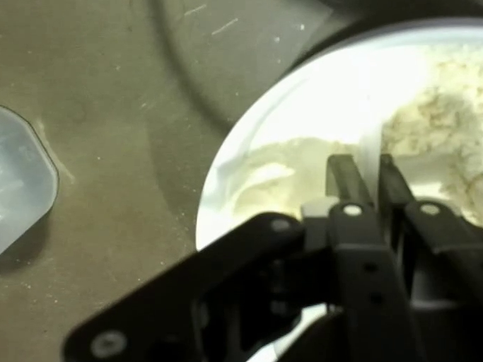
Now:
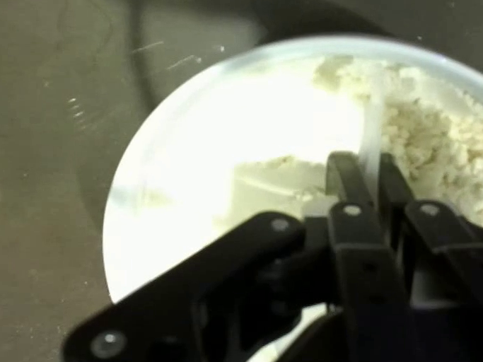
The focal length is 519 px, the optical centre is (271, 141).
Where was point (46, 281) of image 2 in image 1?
[122, 260]
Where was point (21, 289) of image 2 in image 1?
[98, 268]
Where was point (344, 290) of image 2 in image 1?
on the gripper
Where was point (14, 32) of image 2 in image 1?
[84, 14]
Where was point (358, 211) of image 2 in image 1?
on the gripper
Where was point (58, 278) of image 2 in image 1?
[134, 258]
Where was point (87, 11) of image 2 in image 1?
out of view
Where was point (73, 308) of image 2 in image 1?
hidden
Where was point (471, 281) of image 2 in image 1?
on the gripper
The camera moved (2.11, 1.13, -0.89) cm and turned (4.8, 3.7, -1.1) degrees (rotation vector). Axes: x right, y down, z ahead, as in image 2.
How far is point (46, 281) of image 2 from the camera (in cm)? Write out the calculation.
Same point in image 1: (122, 260)
Lens distortion: small
Without the rotation = (122, 260) rotated by (-4.8, -3.7, 1.1) degrees = (78, 307)
Shift in x = 78 − 46 = 32 px
Pixels from centre = 78 − 271 = -193 px
Depth = (focal length × move right − pixels from centre × move ahead) ÷ shift = (519 × 2.11 − (-193) × (-0.89)) ÷ 32 = (1095.09 − 171.77) ÷ 32 = 923.32 ÷ 32 = 28.9 cm
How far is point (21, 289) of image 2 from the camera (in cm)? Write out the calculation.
Same point in image 1: (98, 268)
Lens distortion: small
Without the rotation = (98, 268) rotated by (-4.8, -3.7, 1.1) degrees = (52, 315)
Shift in x = 52 − 21 = 31 px
Pixels from centre = 52 − 271 = -219 px
Depth = (focal length × move right − pixels from centre × move ahead) ÷ shift = (519 × 2.11 − (-219) × (-0.89)) ÷ 31 = (1095.09 − 194.91) ÷ 31 = 900.18 ÷ 31 = 29.0 cm
